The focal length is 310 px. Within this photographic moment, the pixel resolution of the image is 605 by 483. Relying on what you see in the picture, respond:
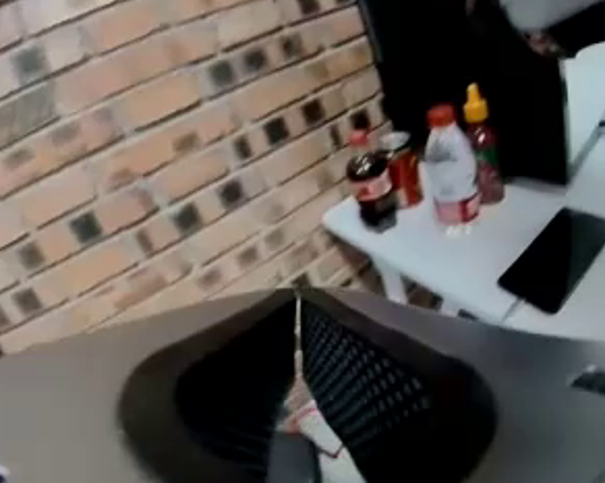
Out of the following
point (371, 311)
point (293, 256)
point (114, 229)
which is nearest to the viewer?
point (371, 311)

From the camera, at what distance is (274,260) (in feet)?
2.03

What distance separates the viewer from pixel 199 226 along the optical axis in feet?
1.74

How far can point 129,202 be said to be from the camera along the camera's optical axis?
0.46 m

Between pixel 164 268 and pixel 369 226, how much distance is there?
348mm

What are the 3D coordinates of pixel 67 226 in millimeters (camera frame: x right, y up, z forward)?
(-359, 1, 421)

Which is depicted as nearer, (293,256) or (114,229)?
(114,229)

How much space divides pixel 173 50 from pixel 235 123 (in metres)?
0.16

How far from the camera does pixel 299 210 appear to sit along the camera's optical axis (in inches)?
24.10

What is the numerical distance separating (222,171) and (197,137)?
7.2 cm

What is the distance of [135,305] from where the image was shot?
510 millimetres

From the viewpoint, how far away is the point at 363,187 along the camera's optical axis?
0.48 metres

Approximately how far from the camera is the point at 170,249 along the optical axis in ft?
1.69

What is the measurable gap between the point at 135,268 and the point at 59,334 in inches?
7.19

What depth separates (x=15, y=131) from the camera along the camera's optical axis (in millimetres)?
333

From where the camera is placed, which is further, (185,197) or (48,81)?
(185,197)

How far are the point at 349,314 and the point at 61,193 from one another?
19.20 inches

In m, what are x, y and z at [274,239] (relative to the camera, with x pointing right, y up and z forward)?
(-0.052, 0.003, 0.605)

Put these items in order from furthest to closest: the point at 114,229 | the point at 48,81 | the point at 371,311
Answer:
the point at 114,229
the point at 48,81
the point at 371,311

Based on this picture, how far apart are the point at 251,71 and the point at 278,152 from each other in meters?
0.15

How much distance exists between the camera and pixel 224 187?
52.7cm

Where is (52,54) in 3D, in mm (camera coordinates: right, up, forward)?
(-365, 242, 317)
